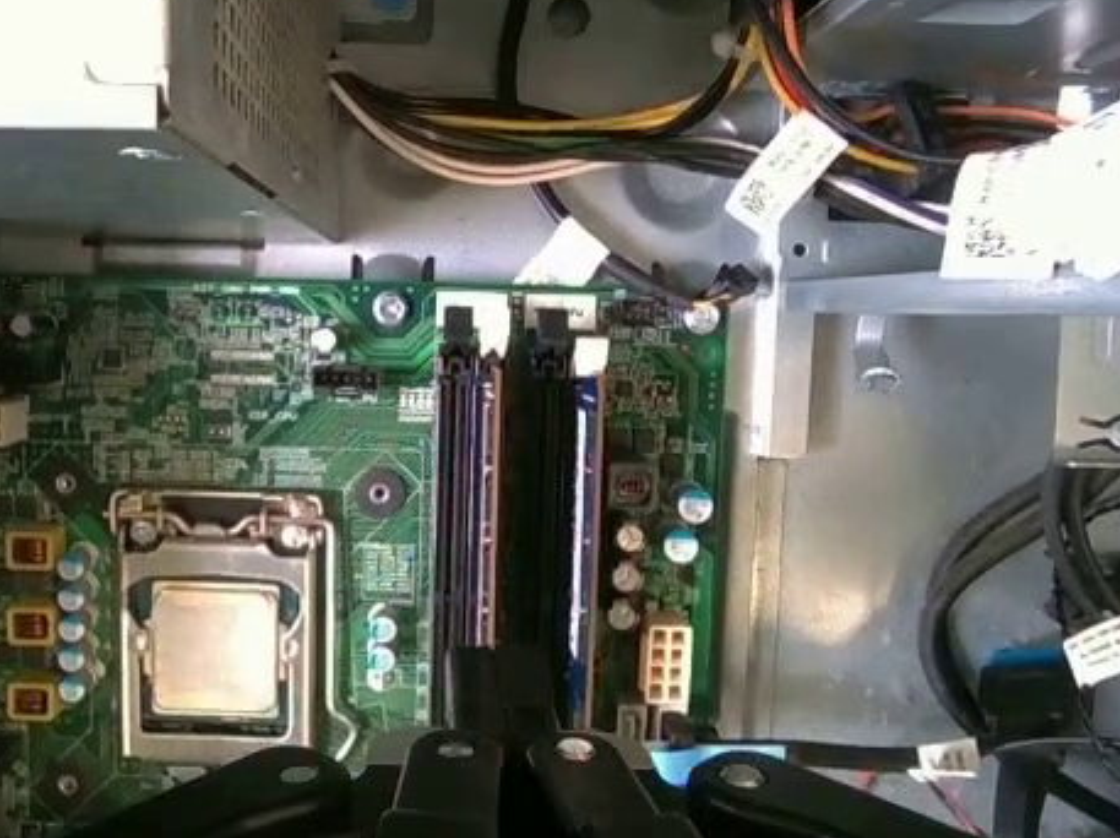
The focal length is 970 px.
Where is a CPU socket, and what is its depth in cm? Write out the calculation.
Pixel: (229, 572)
Opposite edges: (124, 629), (332, 623)
Span in pixels = sqrt((332 - 124)**2 + (629 - 623)**2) = 208 px
Actual span ~ 4.9 cm
Depth = focal length * actual span / span in pixels = 970 * 4.9 / 208 = 22.9 cm
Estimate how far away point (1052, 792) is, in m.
0.230
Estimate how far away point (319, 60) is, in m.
0.192
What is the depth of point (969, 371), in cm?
24.2
